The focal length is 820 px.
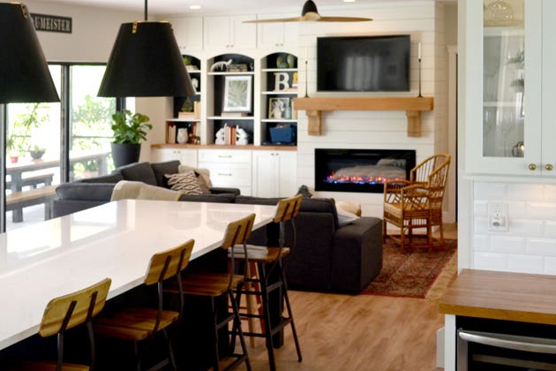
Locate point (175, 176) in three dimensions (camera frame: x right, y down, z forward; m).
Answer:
(-1.14, -0.11, 9.07)

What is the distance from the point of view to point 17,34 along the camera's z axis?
128 inches

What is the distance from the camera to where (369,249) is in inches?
278

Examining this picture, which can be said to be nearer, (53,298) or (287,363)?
(53,298)

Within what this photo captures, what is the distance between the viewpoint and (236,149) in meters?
10.5

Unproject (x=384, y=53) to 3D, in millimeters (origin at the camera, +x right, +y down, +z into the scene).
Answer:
(1238, -1538, 9495)

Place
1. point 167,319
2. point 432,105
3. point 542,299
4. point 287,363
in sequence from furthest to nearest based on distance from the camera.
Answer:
point 432,105 > point 287,363 > point 167,319 > point 542,299

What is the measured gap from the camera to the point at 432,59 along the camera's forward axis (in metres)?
9.31

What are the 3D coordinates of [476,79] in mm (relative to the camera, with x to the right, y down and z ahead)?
(802, -432, 3316)

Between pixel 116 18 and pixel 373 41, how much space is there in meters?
3.18

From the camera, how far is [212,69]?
35.4 feet

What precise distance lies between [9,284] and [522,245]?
2.15 meters

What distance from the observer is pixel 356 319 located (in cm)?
618

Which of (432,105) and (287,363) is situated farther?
(432,105)

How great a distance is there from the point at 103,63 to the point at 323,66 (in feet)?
8.72

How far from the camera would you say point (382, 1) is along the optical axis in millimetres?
9135

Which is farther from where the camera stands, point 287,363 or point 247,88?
point 247,88

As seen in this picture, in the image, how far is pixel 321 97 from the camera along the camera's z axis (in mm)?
9805

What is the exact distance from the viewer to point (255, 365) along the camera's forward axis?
5.22 m

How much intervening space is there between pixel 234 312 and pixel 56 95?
73.9 inches

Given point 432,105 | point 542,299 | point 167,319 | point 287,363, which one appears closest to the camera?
point 542,299

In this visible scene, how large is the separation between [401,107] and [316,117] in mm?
1097

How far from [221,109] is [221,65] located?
1.98 ft
